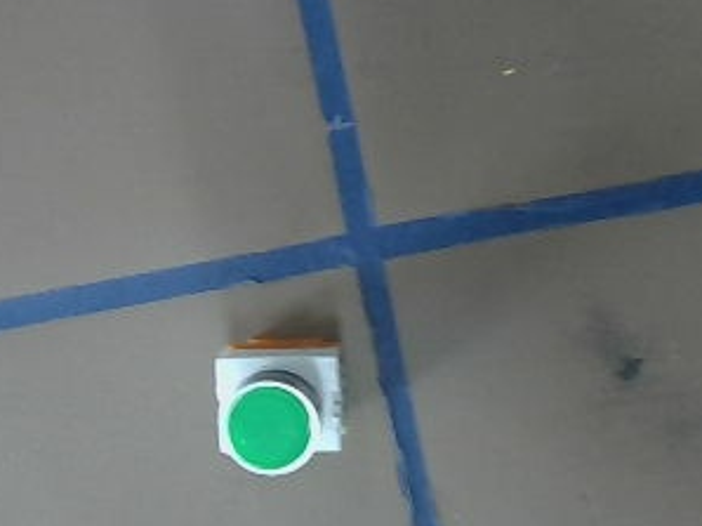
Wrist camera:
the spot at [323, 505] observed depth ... 0.371 metres
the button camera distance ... 0.306 metres
